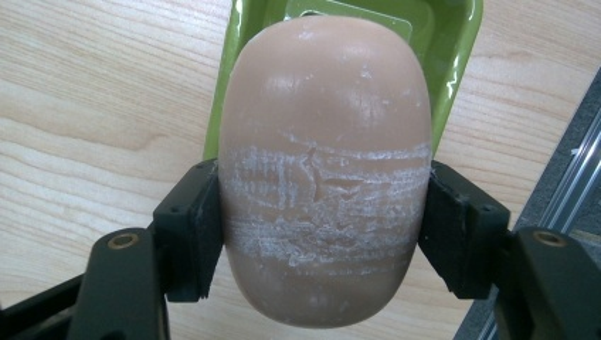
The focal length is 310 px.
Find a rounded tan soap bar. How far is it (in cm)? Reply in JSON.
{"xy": [323, 142], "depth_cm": 6.8}
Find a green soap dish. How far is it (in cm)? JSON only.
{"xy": [437, 24], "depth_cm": 13.4}
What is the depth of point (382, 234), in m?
0.08
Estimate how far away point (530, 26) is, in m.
0.14
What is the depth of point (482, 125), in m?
0.16
